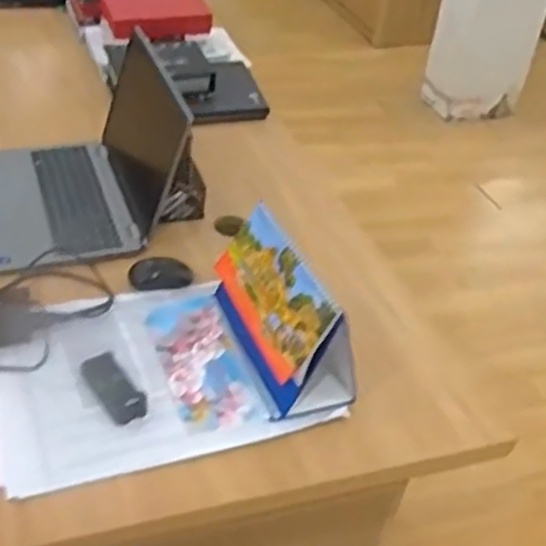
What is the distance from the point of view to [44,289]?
3.464 ft

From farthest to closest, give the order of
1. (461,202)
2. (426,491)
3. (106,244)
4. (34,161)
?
(461,202)
(426,491)
(34,161)
(106,244)

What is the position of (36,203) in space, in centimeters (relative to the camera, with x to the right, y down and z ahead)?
(-37.9, -11.1, 119.6)

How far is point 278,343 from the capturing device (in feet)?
3.014

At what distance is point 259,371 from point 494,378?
111.1 centimetres

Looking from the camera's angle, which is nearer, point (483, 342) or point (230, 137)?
point (230, 137)

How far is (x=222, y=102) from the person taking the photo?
5.062 ft

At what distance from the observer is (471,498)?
1.693 meters

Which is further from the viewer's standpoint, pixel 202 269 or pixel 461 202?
pixel 461 202

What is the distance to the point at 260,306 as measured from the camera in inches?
38.05

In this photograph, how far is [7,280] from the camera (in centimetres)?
107.4

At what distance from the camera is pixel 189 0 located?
1698mm

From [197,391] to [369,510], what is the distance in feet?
0.974

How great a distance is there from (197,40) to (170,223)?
600 mm

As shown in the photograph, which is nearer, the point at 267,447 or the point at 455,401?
the point at 267,447

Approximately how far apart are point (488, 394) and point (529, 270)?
2.377 feet

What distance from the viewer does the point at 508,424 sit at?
182.5cm

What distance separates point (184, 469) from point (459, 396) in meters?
0.408

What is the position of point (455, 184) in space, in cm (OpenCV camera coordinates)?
(67.0, -32.6, 284.9)

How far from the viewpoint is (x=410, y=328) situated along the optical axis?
41.28 inches

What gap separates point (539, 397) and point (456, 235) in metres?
0.752

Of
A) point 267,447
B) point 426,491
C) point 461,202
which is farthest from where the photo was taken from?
point 461,202

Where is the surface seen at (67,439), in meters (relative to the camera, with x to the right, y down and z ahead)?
(-0.241, 0.196, 0.869)
